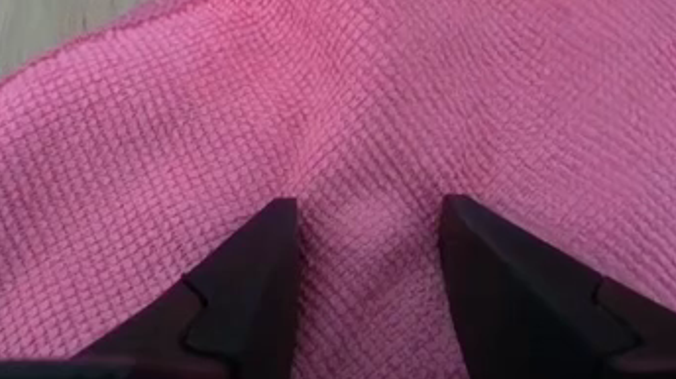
(1) Shift the hand to face the pink towel @ (366, 291): how much over and up or down?
Solution: left by 0.2 cm and down by 0.5 cm
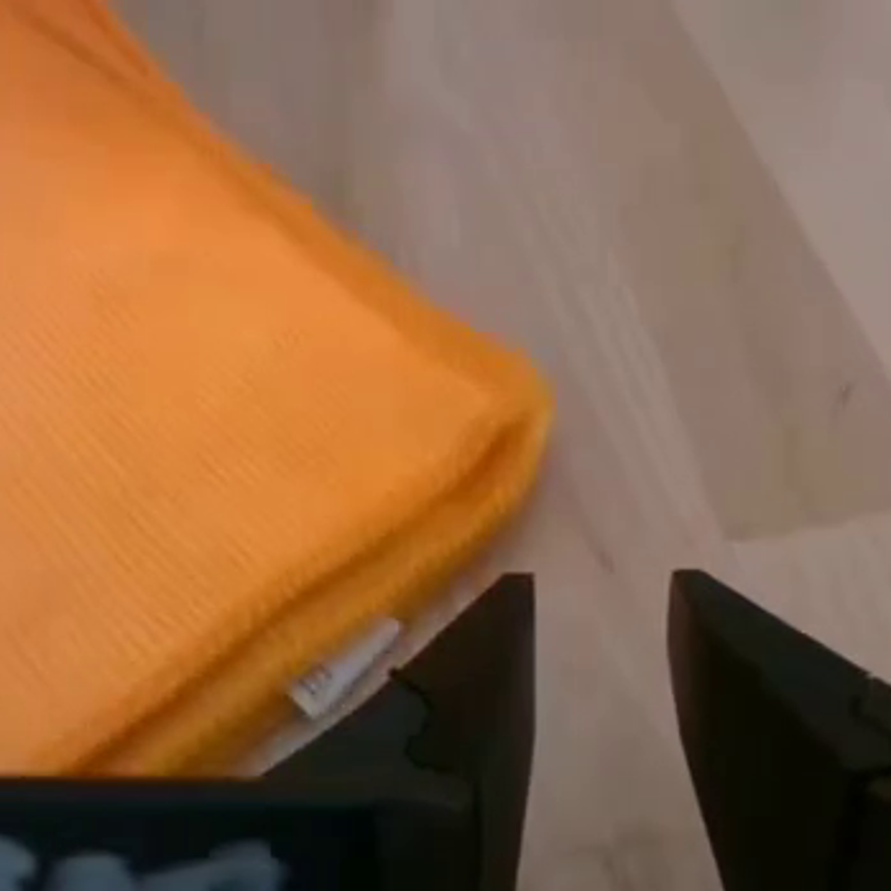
(2) Shift the hand to face the small white tag @ (343, 675): how much over and up or down?
Solution: left by 3.9 cm and down by 2.3 cm
